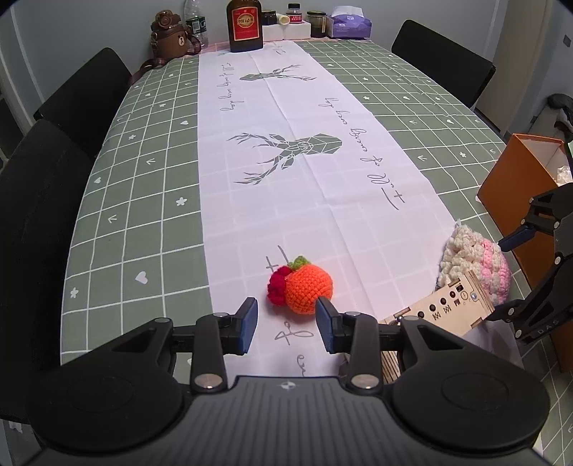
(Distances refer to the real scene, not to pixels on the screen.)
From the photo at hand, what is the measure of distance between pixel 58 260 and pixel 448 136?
2.108 ft

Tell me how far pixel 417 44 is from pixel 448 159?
574mm

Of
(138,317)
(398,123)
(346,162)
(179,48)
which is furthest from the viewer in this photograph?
(179,48)

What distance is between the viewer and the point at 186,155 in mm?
353

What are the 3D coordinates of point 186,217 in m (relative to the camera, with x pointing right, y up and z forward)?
(-0.116, 0.026, 0.292)

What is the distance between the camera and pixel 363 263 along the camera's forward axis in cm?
26.1

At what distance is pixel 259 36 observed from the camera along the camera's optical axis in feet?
1.966

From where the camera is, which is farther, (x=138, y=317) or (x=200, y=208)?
(x=200, y=208)

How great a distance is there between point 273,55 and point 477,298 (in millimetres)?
709

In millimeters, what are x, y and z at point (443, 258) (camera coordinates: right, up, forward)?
(170, -21, 255)

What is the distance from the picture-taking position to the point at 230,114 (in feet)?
1.354

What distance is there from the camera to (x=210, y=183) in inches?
12.65

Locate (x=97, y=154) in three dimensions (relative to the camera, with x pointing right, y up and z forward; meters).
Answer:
(-0.345, 0.155, 0.377)

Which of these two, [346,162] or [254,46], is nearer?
[346,162]

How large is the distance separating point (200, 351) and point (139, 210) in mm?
286

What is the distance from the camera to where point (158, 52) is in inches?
23.33

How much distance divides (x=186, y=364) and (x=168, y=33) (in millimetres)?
847

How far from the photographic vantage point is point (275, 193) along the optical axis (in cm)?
31.2

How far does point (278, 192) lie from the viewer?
1.022 ft

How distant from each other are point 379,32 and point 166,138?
0.940 metres

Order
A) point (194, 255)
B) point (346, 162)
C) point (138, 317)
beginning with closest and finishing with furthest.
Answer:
point (138, 317) → point (194, 255) → point (346, 162)

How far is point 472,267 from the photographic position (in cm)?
22.0

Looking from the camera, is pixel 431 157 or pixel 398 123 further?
pixel 398 123
